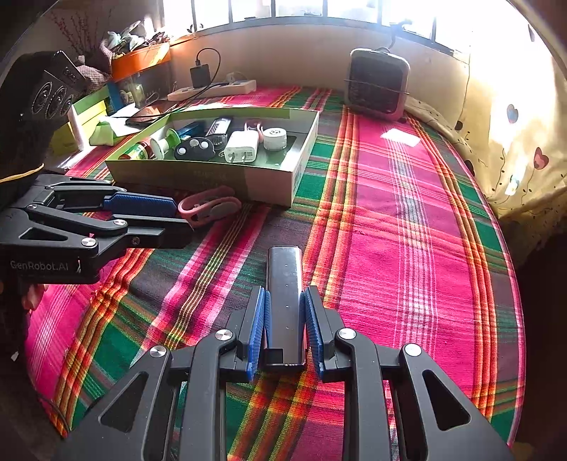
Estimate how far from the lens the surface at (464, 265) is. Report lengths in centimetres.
13.6 centimetres.
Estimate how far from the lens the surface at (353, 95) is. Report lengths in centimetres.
32.3 centimetres.
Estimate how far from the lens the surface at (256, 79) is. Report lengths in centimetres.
51.1 centimetres.
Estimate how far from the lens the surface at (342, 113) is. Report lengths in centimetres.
33.6 centimetres.
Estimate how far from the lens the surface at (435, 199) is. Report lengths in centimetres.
18.7 centimetres.
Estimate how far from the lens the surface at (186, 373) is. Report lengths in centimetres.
6.3 centimetres.
